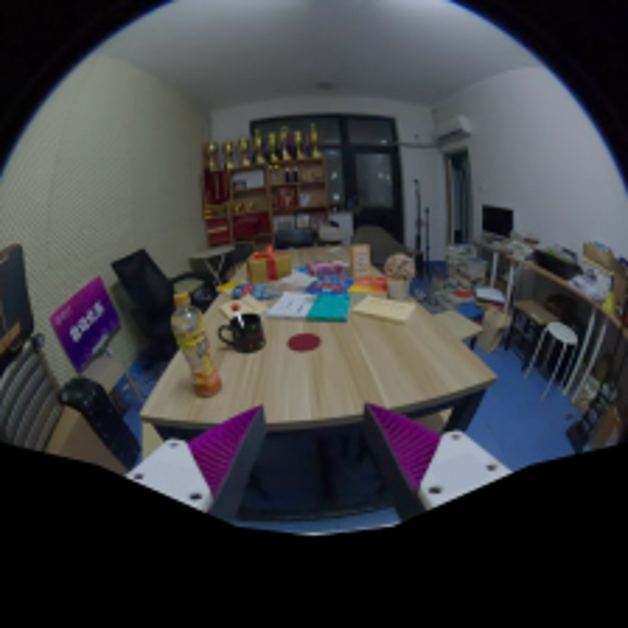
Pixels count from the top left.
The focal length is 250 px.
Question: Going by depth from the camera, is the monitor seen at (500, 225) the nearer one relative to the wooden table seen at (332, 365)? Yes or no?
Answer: No

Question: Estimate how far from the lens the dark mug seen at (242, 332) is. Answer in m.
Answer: 0.607 metres

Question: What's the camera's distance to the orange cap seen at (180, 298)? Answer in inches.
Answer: 15.7 inches

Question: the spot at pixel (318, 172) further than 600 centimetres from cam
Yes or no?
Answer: No

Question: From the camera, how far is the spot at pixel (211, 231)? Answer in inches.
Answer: 130.7 inches

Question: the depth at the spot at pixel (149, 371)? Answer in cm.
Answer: 161.5 centimetres

